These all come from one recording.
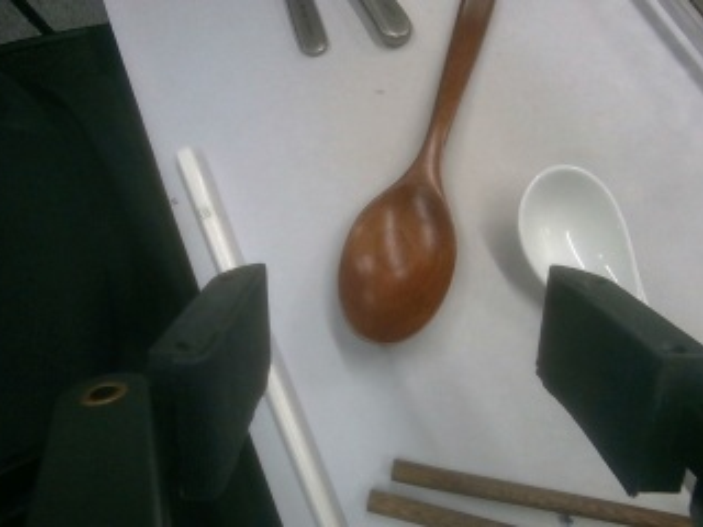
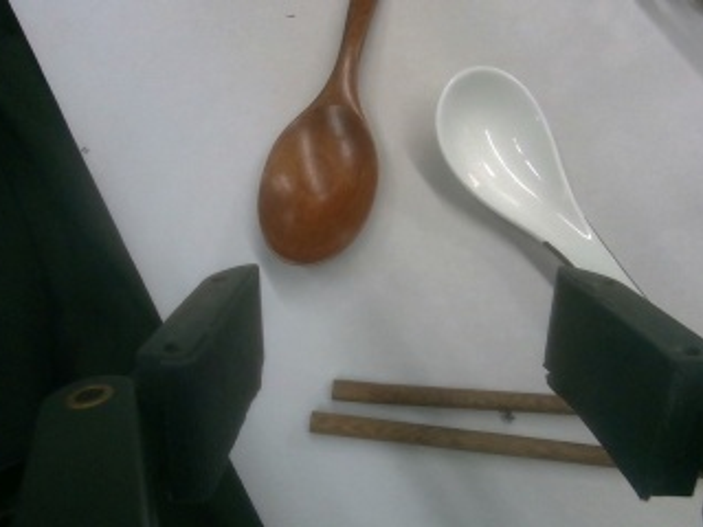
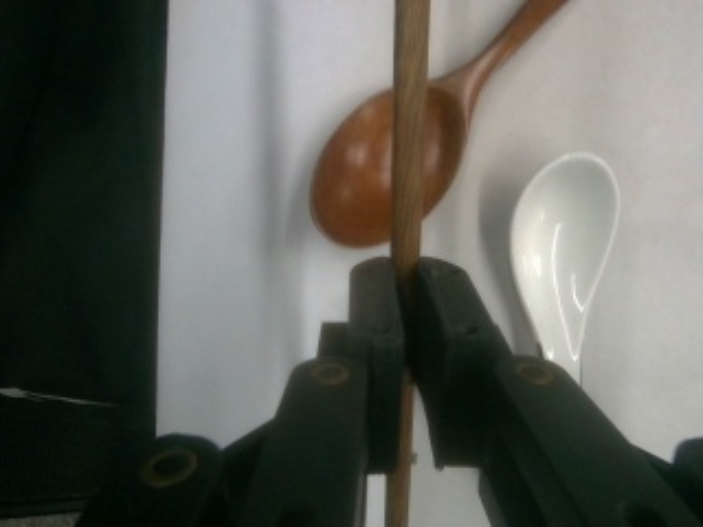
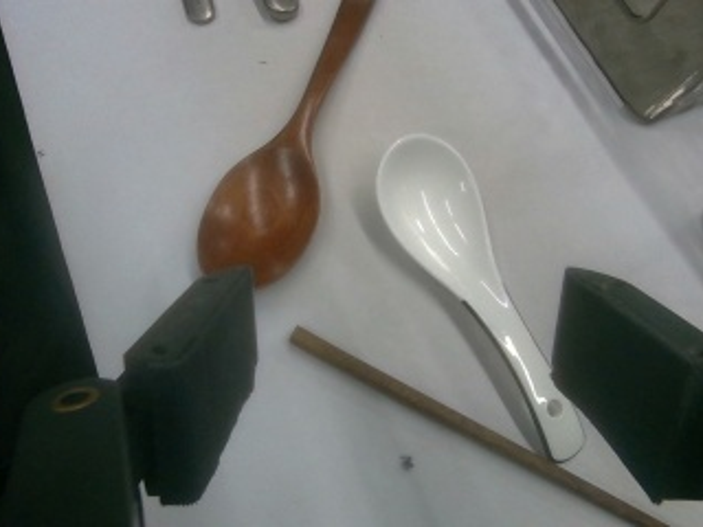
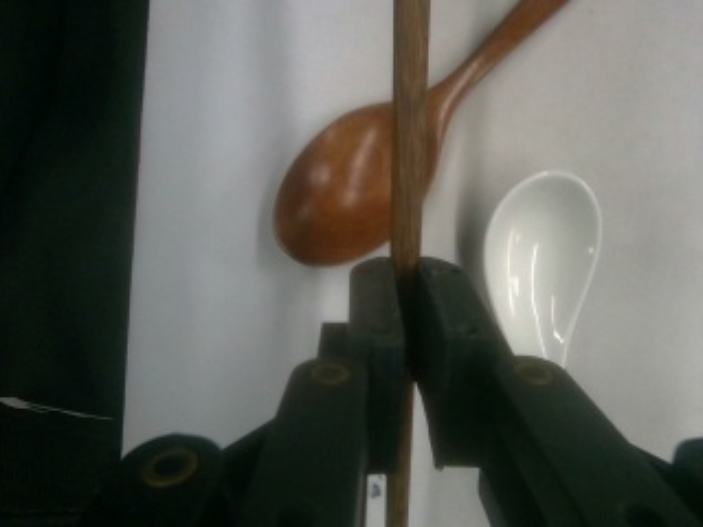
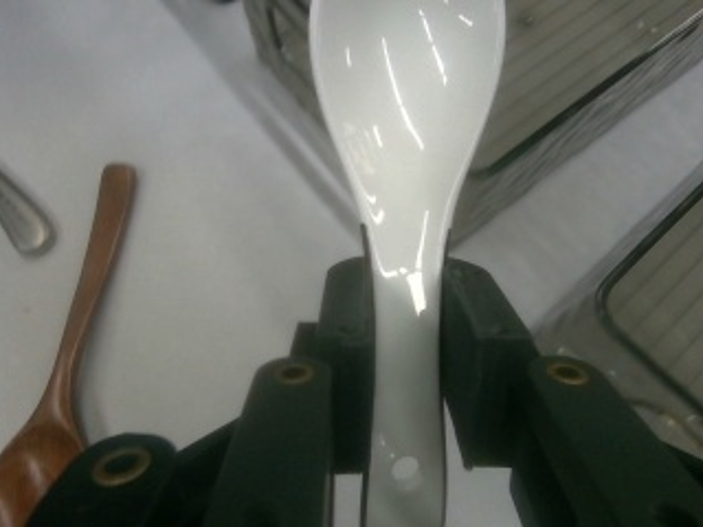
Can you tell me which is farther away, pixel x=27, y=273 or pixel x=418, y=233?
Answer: pixel x=27, y=273
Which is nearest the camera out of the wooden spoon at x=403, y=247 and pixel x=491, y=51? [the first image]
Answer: the wooden spoon at x=403, y=247
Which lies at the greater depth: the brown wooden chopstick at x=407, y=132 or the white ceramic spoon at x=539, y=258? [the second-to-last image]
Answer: the white ceramic spoon
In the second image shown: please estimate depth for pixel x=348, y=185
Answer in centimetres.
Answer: 16.5 cm
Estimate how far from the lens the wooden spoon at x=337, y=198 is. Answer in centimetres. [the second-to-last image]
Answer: 14.7 cm
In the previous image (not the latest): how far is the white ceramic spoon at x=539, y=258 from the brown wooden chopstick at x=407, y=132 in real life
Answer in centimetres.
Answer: 10.0 cm
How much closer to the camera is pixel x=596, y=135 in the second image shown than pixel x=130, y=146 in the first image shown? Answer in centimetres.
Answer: 3.6 cm
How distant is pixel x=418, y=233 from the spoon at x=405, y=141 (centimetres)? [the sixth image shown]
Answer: 1.7 cm
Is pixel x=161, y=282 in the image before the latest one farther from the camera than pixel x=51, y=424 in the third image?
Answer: no
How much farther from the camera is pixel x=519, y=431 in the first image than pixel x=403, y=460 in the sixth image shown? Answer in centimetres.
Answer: 8.4 cm
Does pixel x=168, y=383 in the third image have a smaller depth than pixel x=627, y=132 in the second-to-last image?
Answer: yes
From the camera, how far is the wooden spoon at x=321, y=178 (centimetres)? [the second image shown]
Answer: 16.4 cm
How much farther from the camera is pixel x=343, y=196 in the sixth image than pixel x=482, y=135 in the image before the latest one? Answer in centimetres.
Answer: 5.4 cm
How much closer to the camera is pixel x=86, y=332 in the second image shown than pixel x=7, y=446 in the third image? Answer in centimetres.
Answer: 4.3 cm
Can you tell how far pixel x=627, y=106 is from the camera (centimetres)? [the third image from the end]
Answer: 23.3 cm
